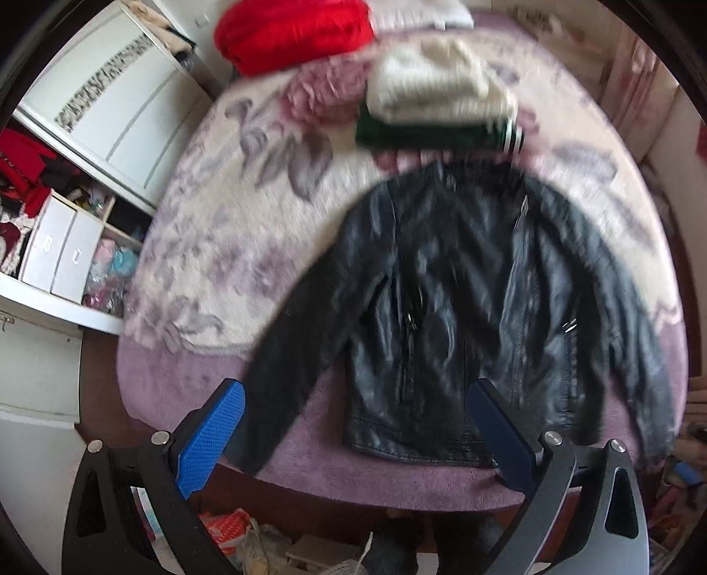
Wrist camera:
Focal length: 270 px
In camera coordinates, pixel 537,134 has a depth of 16.5 in.
Pixel 313,145 and pixel 290,471 are 25.4 in apart.
Measured from the camera, pixel 326,328 is 15.4 in away.
Of pixel 313,145 and pixel 502,299, the one with the larger depth is pixel 313,145.
Pixel 362,440 and pixel 502,299 are 11.0 in apart.
